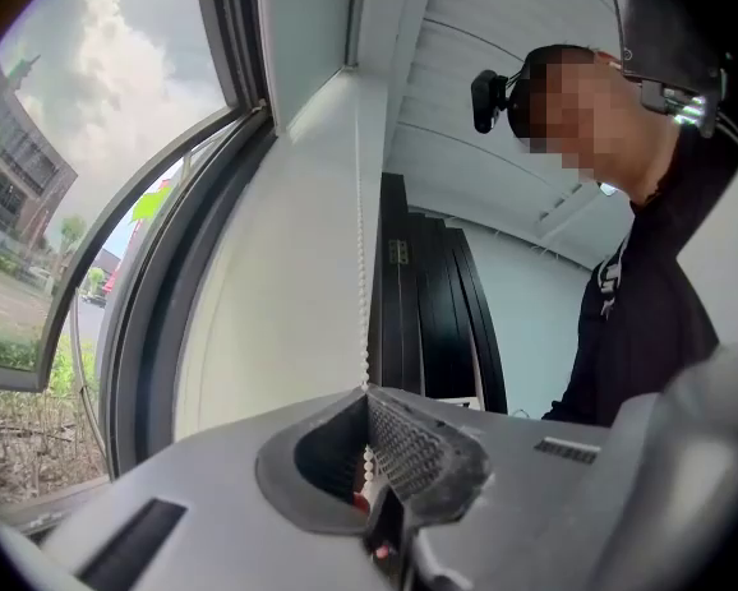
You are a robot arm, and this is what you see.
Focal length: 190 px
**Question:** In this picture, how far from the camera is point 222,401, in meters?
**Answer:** 0.180 m.

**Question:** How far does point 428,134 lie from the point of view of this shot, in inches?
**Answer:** 45.5 in.

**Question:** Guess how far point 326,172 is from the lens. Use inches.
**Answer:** 13.0 in.

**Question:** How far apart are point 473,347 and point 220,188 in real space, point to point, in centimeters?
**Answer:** 61.3 cm.

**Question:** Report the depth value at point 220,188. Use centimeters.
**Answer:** 23.5 cm.

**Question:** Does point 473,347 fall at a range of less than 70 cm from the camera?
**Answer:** Yes.

